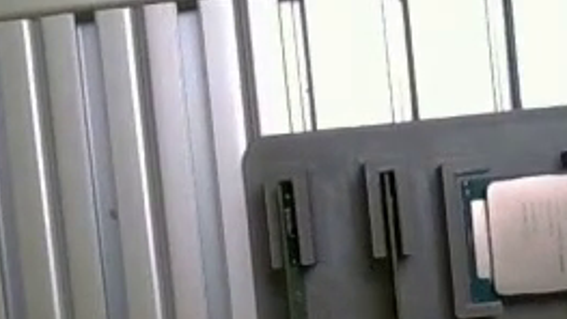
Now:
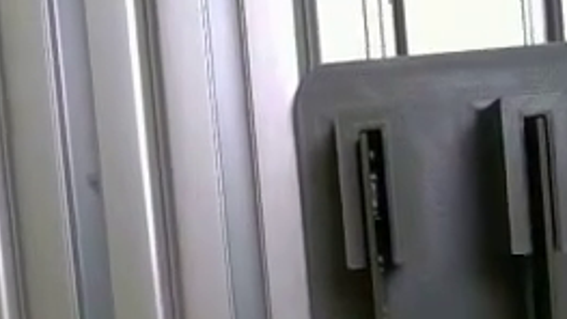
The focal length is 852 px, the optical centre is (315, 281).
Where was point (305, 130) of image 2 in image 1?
[249, 179]
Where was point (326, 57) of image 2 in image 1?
[263, 130]
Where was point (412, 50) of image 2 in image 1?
[319, 124]
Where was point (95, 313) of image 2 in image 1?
[115, 300]
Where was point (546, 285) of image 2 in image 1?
[395, 279]
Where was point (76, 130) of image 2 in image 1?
[101, 180]
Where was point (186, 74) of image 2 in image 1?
[172, 143]
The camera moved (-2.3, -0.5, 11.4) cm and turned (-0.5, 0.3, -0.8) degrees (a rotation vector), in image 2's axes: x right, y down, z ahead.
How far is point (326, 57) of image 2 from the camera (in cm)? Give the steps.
In image 1: (263, 130)
Lens distortion: small
Without the rotation = (263, 130) rotated by (0.5, -0.3, 0.8) degrees = (261, 122)
Disparity in x = 261 - 326 = -65 px
Pixels from centre = 261 - 315 = -54 px
Depth = (focal length * move right - pixels from centre * move ahead) / disparity = (852 * (-2.3) - (-54) * 11.4) / (-65) = (-1959.6 - (-615.6)) / (-65) = -1344 / (-65) = 20.7 cm
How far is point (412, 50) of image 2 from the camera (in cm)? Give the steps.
In image 1: (319, 124)
Lens distortion: small
Without the rotation = (319, 124) rotated by (0.5, -0.3, 0.8) degrees = (317, 116)
Disparity in x = 317 - 412 = -95 px
Pixels from centre = 317 - 315 = 2 px
Depth = (focal length * move right - pixels from centre * move ahead) / disparity = (852 * (-2.3) - 2 * 11.4) / (-95) = (-1959.6 - 22.8) / (-95) = -1982.4 / (-95) = 20.9 cm
